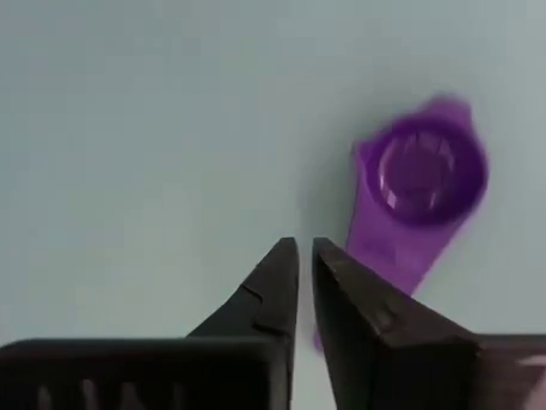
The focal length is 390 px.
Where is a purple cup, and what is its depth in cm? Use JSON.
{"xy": [422, 160], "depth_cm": 17.9}
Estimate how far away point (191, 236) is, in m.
0.208
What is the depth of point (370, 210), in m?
0.179
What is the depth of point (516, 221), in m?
0.187
